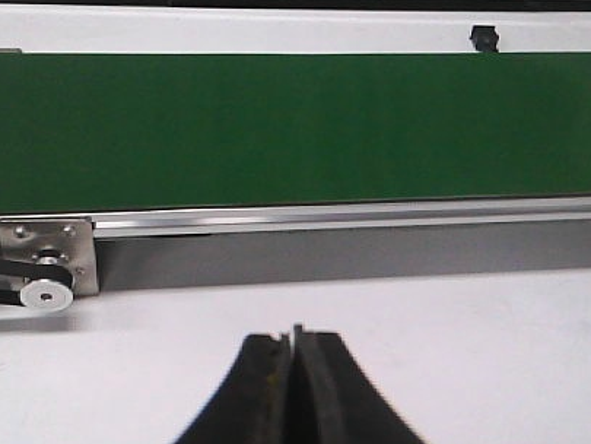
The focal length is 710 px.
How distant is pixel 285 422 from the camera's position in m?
0.097

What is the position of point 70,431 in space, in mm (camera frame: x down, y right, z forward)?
(110, -118, 378)

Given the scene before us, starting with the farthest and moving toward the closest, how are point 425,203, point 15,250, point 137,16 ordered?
1. point 137,16
2. point 425,203
3. point 15,250

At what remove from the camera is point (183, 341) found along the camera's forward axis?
422 millimetres

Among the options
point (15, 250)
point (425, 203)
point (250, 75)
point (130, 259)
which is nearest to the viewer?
point (15, 250)

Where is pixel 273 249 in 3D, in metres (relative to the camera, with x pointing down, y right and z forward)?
(0.017, -0.014, 0.449)

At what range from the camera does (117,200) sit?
0.398 metres

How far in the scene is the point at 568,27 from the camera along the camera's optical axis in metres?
0.706

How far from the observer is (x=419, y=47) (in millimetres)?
656

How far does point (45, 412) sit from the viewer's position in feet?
1.259

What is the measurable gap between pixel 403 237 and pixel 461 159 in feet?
0.205

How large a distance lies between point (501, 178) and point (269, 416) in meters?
0.375

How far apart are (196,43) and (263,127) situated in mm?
212

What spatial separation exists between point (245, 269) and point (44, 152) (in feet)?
0.458

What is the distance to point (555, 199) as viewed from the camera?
1.430 ft

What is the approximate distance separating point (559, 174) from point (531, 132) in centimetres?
4.1

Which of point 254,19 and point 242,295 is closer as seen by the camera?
point 242,295

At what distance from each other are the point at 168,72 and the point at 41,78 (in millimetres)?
81

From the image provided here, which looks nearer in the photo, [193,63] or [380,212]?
[380,212]

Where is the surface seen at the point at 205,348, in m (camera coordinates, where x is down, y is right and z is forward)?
(0.074, -0.053, 0.421)

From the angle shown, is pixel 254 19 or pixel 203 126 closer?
pixel 203 126

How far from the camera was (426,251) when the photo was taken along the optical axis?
0.488 metres

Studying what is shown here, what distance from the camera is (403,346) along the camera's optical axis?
0.434 metres
